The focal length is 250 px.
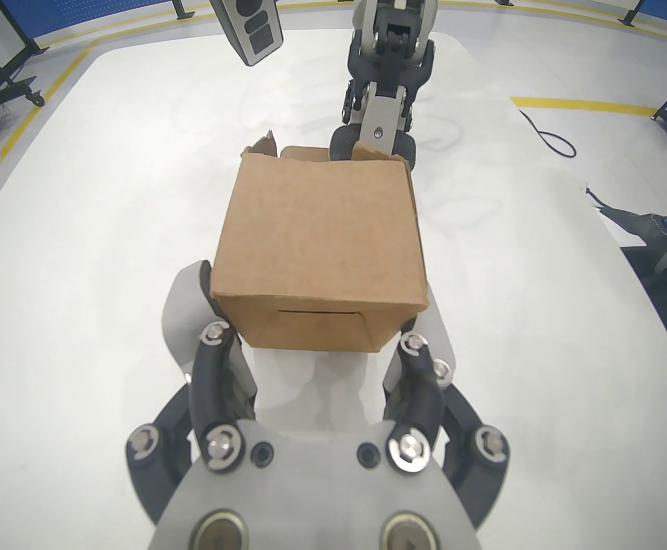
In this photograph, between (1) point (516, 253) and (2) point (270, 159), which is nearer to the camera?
(2) point (270, 159)

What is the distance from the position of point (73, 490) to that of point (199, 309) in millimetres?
147

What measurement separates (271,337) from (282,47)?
0.439 m

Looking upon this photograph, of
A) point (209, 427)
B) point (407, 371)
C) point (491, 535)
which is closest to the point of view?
point (209, 427)

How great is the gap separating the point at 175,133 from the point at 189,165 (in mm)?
61

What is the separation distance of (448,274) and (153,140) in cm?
31.8

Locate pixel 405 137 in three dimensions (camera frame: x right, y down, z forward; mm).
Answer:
(57, -94, 161)

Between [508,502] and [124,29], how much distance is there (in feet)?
11.640

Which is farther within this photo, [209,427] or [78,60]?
[78,60]

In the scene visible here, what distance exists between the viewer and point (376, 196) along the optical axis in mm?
109

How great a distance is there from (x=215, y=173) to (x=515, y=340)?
27.9cm

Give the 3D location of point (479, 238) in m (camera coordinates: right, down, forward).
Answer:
(0.130, -0.033, 0.199)

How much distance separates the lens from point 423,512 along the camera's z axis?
0.047 metres

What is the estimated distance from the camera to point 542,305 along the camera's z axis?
17.2 cm

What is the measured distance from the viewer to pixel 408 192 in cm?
11.2

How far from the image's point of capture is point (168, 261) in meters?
0.190

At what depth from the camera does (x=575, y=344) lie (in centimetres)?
15.9

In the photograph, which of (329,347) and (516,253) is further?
(516,253)

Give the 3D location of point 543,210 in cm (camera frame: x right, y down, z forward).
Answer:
(20.2, -6.2, 21.3)

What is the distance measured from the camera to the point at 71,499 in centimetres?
11.9

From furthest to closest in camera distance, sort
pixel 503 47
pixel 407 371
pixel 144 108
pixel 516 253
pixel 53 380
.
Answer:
pixel 503 47, pixel 144 108, pixel 516 253, pixel 53 380, pixel 407 371

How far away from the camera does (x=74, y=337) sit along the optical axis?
0.533ft

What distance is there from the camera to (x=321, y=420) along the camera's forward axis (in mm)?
141
